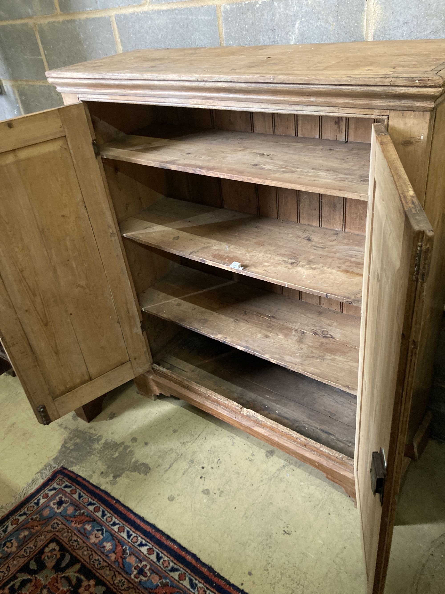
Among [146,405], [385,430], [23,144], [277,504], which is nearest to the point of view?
[385,430]

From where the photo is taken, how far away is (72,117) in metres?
1.48

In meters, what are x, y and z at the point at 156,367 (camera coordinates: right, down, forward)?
(-0.30, 0.33, 2.06)

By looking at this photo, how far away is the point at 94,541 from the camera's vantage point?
162 centimetres

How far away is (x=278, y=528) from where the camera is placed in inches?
63.0

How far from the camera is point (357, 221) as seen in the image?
1.52 m

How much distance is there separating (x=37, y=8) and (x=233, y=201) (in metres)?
1.27

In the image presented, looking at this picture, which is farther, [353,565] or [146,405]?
[146,405]

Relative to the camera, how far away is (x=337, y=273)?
134 cm

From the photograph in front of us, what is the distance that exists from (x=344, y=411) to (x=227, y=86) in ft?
4.16

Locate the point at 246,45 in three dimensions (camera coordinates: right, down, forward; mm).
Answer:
(82, -858, 1533)

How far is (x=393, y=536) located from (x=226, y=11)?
6.18 feet

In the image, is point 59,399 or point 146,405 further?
point 146,405

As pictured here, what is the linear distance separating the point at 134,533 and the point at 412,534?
0.98 metres

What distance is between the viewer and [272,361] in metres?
1.60

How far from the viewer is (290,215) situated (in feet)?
5.54

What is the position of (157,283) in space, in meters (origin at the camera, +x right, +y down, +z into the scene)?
(-0.31, -0.06, 2.10)

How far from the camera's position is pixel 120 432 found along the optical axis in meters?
2.04

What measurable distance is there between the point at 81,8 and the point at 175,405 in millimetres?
1780

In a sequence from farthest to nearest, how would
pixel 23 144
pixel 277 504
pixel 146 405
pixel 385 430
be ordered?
1. pixel 146 405
2. pixel 277 504
3. pixel 23 144
4. pixel 385 430

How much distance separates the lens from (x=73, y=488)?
1.81m

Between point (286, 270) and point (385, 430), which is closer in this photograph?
point (385, 430)

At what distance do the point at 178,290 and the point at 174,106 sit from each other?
775 mm
